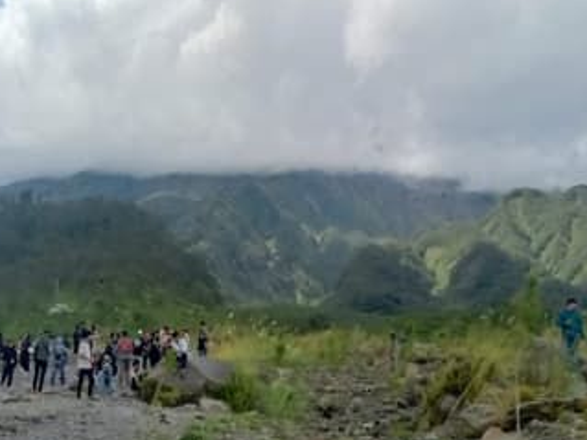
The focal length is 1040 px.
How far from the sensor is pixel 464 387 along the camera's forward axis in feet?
60.4

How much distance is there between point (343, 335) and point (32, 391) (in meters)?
15.0

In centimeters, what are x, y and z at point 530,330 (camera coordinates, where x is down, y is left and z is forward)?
(177, -378, 1657)

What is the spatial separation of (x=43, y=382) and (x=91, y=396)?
5377 millimetres

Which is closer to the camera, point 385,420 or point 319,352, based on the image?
point 385,420

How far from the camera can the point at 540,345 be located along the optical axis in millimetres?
17217

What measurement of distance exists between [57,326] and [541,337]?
5943 centimetres

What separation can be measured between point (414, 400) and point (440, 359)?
16.9ft

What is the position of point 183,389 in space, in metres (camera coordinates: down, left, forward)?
(3.55, 2.31, 21.65)

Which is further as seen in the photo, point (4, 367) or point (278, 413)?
point (4, 367)

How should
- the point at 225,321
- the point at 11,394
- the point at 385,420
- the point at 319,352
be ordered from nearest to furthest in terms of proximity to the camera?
the point at 385,420, the point at 11,394, the point at 319,352, the point at 225,321

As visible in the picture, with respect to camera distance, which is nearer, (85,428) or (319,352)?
(85,428)

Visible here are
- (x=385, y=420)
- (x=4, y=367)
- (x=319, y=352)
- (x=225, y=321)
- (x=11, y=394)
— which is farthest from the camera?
(x=225, y=321)

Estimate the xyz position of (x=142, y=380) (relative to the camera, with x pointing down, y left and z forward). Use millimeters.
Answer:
(3666, 3449, 23655)

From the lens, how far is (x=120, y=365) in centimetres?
2911

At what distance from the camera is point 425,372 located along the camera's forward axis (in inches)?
961

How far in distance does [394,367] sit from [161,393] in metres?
9.06

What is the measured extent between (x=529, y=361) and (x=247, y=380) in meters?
6.94

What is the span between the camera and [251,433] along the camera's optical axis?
55.5 ft

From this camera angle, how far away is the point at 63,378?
3034cm

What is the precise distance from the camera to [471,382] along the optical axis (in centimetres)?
1807

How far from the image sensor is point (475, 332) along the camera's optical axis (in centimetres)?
2472

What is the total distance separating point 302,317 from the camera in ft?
260
